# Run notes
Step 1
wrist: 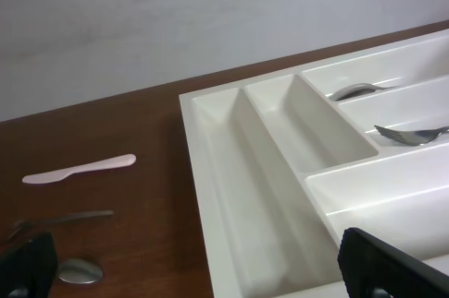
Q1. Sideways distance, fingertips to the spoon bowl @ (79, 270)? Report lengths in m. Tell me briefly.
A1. 0.113 metres to the left, roughly.

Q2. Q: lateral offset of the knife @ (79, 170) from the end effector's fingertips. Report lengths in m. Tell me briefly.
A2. Around 0.170 metres to the left.

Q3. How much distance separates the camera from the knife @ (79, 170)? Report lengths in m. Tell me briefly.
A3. Somewhere near 0.423 metres.

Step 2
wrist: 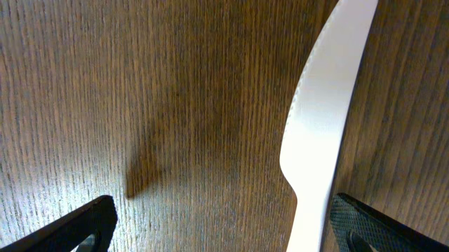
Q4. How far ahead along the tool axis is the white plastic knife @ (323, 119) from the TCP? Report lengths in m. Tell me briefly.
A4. About 0.013 metres along the axis.

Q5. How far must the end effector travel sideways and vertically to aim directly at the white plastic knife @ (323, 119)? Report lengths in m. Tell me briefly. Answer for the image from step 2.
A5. 0.041 metres to the right and 0.034 metres up, then it's aligned.

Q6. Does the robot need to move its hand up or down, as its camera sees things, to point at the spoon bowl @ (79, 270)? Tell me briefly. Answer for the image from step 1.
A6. Head down to aim at the spoon bowl @ (79, 270).

